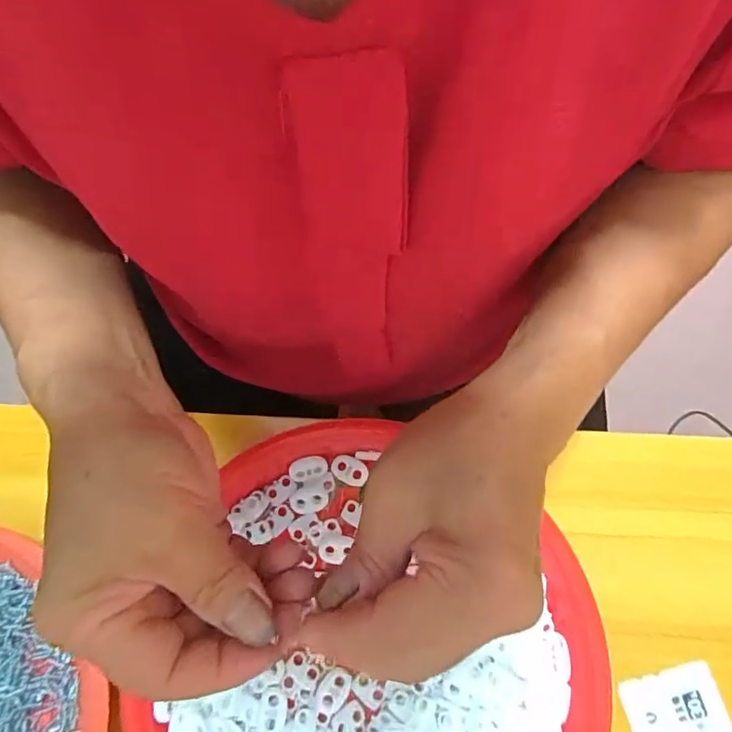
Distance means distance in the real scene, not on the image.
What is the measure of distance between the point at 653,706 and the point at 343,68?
32.5 centimetres

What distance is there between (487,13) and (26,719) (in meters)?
0.38

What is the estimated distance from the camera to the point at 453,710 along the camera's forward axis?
25.2 cm

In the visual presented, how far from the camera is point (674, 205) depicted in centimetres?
23.0

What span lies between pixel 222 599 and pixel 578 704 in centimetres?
18.7

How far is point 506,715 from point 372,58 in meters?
0.29

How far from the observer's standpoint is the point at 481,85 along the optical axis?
0.14 meters

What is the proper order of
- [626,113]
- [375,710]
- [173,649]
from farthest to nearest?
[375,710] → [173,649] → [626,113]

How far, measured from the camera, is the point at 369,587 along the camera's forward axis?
0.594ft

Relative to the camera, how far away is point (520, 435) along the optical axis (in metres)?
0.18

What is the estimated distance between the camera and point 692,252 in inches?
9.07

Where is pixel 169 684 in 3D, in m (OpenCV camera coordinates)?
(-0.066, 0.107, 0.167)

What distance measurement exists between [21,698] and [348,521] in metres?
0.20

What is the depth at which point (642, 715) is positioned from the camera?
25.8 centimetres

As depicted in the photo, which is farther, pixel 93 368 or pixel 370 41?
pixel 93 368

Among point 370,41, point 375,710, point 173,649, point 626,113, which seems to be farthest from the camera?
point 375,710

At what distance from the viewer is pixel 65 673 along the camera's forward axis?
0.28 meters

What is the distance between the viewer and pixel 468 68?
0.14 m

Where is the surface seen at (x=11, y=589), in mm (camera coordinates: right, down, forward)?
(-202, 128, 284)

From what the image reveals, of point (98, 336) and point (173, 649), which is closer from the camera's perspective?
point (173, 649)

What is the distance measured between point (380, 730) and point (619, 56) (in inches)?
11.90

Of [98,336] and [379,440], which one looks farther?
[379,440]

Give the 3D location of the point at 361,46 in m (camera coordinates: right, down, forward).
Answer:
(-0.001, -0.085, 0.132)
